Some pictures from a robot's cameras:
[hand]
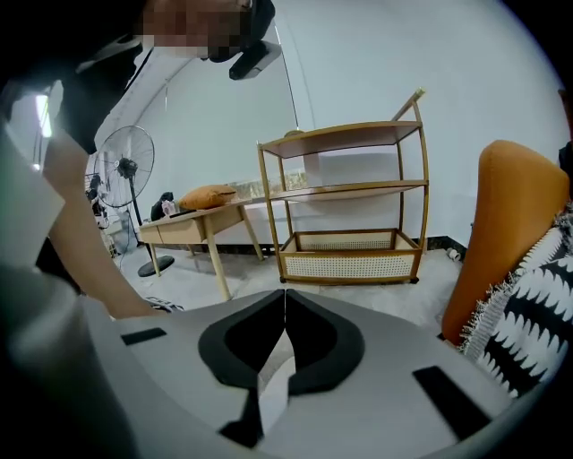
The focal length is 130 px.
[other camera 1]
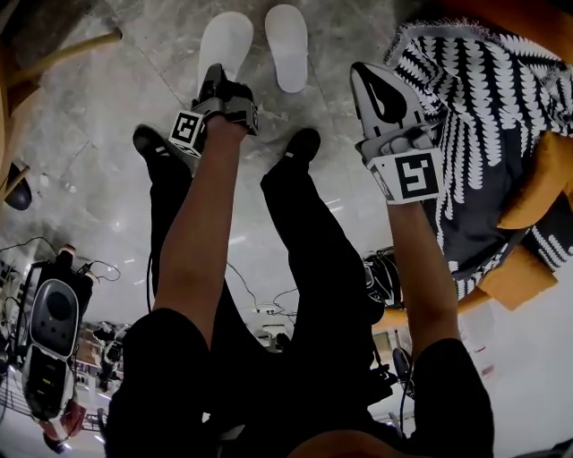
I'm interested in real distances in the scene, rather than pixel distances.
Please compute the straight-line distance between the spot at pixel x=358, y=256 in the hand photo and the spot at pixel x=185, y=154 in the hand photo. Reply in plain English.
I'd say 181.7 cm.

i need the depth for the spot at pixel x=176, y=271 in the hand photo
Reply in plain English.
Approximately 88.8 cm.

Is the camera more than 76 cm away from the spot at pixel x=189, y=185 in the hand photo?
yes

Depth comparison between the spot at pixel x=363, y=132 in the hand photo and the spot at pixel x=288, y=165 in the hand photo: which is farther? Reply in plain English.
The spot at pixel x=288, y=165 in the hand photo is further away.

